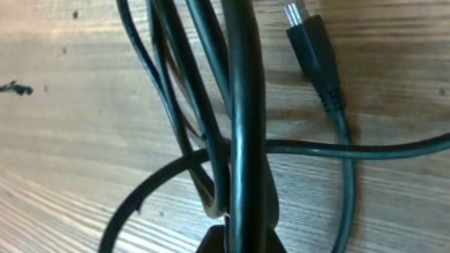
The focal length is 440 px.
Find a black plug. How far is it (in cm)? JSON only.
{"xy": [306, 32], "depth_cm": 18.9}
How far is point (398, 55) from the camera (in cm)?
17.9
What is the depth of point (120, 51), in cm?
27.4
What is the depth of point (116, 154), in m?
0.294
